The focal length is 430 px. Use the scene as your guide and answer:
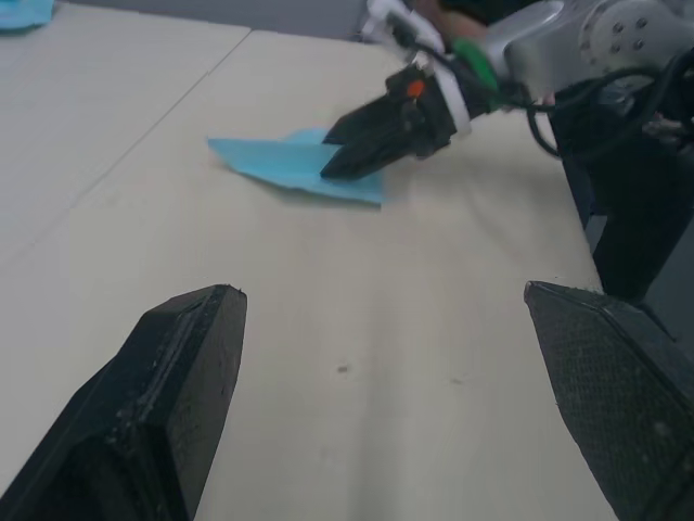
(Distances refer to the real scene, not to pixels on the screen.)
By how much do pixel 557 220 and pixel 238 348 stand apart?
0.313 m

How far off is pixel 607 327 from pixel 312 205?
26.2cm

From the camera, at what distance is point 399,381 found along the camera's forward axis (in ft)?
0.733

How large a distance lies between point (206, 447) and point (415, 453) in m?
0.150

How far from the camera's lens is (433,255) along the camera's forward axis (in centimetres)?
28.9

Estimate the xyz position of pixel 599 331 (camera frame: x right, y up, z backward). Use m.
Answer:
(0.043, -0.012, -0.072)

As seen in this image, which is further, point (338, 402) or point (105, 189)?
point (105, 189)

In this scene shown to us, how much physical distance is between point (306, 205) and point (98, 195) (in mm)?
157

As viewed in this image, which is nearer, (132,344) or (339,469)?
(132,344)

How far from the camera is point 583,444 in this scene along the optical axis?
7.7 cm

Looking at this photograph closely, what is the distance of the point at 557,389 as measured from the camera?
0.087 meters

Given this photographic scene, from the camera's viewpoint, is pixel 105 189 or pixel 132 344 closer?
pixel 132 344

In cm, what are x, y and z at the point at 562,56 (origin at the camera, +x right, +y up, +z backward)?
(14.5, 13.7, -28.5)

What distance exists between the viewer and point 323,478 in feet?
0.611

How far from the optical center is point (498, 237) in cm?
30.8

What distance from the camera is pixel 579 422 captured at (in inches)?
3.09

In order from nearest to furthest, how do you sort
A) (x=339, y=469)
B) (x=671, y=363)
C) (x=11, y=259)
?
(x=671, y=363), (x=339, y=469), (x=11, y=259)

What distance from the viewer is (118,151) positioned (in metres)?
0.359

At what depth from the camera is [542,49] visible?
0.286 meters

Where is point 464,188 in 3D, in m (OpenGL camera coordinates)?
(0.095, 0.058, -0.348)

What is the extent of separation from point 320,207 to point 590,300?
0.823 feet

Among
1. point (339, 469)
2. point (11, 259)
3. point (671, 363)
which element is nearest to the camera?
point (671, 363)
